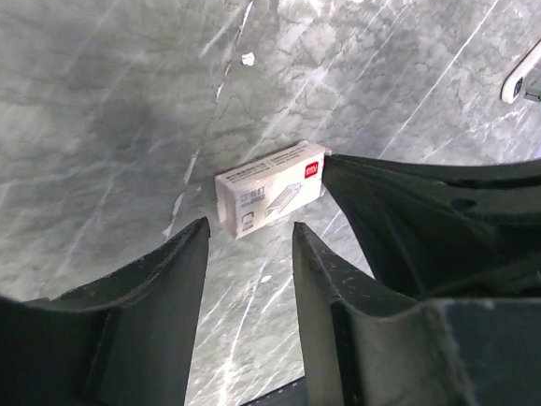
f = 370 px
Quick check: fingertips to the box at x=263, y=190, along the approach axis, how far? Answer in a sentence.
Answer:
Ignoring sideways offset, the box at x=263, y=190 is ahead of the fingertips along the approach axis by 2.4 cm.
